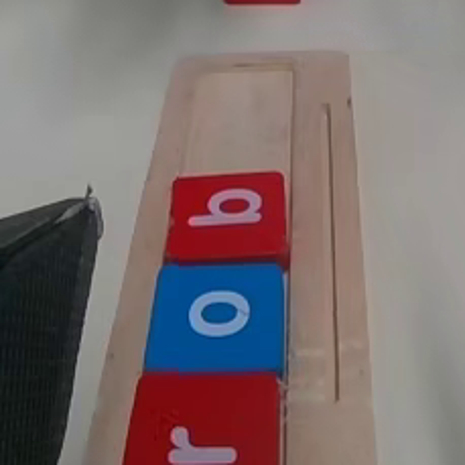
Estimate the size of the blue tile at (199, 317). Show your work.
Real span ≈ 3.1 cm
Opposite edges: (153, 315), (284, 321)
Span in pixels = √((284 − 153)² + (321 − 315)²) = 131 px
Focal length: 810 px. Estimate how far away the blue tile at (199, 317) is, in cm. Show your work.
Distance = focal length × real span / span in pixels = 810 × 3.1 / 131 = 19.2 cm
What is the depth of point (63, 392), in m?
0.092
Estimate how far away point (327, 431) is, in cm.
16.7
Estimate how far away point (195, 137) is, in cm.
24.5
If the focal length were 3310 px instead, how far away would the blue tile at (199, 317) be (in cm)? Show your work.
Distance = focal length × real span / span in pixels = 3310 × 3.1 / 131 = 78.3 cm
